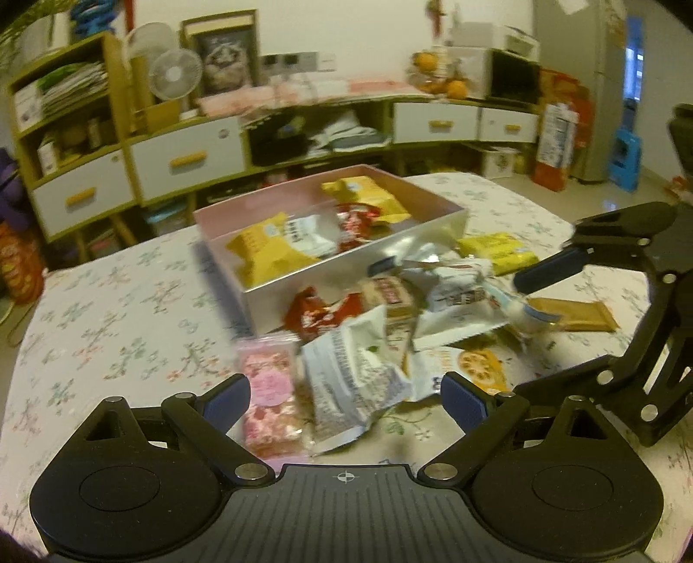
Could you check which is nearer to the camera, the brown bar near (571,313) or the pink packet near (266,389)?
the pink packet
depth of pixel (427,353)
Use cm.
22.7 cm
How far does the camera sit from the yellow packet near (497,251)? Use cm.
31.1 cm
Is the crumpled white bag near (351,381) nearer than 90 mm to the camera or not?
no
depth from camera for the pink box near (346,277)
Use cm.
27.7 cm
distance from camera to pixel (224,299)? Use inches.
11.8 in
